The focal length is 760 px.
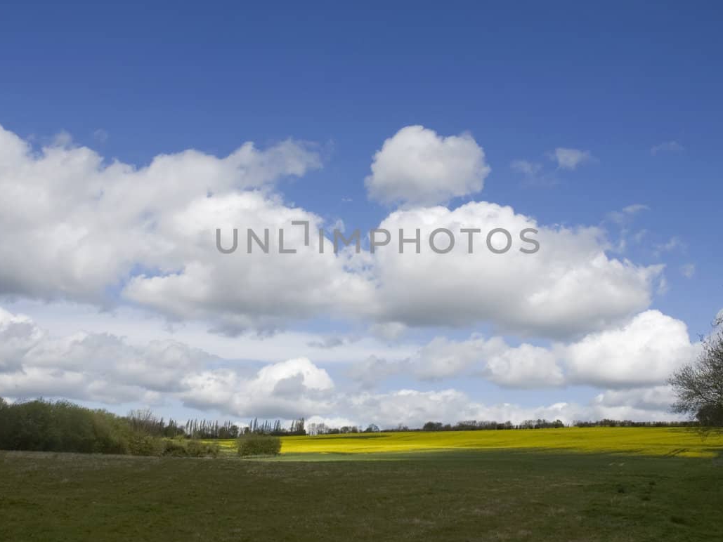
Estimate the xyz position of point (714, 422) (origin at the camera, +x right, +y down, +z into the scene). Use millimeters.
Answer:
(33070, 14186, 70866)

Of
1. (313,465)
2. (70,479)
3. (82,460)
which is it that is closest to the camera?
(70,479)

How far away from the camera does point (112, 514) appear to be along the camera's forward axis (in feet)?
95.5

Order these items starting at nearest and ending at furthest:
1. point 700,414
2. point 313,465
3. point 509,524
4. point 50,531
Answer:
point 50,531
point 509,524
point 313,465
point 700,414

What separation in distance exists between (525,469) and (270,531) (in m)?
30.5

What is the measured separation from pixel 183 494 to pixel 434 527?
11.8m

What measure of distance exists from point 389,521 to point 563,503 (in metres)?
9.38

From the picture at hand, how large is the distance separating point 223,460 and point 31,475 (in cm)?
2429

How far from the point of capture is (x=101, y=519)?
2811 centimetres

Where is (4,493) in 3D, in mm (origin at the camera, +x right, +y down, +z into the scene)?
(-14382, 8938, 31220)

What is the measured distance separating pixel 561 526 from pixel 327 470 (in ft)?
72.2

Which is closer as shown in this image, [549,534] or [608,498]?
[549,534]

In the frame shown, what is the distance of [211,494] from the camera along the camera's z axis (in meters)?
35.7

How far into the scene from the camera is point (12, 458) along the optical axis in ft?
138

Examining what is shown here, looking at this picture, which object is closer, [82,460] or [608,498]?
[608,498]

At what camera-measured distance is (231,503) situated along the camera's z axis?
111 feet

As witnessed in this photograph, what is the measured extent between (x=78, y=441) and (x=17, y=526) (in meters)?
50.3

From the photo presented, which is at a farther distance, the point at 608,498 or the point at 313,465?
the point at 313,465

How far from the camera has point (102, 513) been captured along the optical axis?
29.1 meters

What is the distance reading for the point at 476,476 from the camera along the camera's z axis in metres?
47.4

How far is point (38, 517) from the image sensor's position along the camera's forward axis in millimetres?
27224

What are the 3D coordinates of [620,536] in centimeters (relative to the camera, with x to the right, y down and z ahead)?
(944, 967, 2787)

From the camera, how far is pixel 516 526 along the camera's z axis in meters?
30.1
